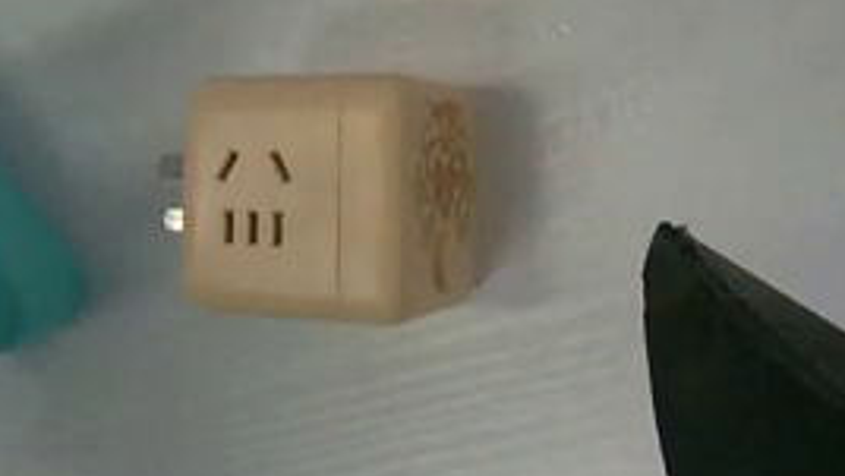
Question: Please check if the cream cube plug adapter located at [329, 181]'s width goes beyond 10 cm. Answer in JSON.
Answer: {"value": false}

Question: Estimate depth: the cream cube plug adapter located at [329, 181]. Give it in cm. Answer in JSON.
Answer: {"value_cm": 27.9}

